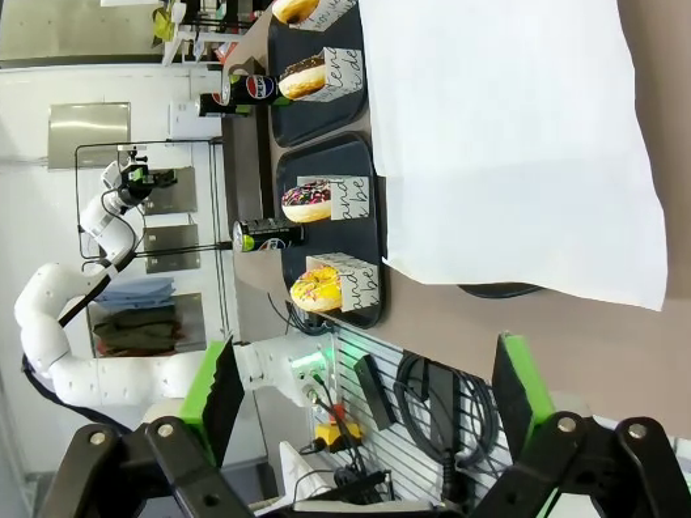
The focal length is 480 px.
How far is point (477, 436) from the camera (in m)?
0.64
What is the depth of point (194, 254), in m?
3.51
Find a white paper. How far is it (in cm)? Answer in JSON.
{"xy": [511, 155], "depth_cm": 35.9}
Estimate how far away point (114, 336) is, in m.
3.30
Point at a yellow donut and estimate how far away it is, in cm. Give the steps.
Location: (316, 292)
Endpoints: (312, 270), (319, 311)
Size in pixels = sqrt((319 - 312)^2 + (311 - 270)^2) = 42 px
Physical size: about 5.3 cm
Distance from the camera = focal length * physical size / size in pixels = 480 * 5.3 / 42 = 60.6 cm
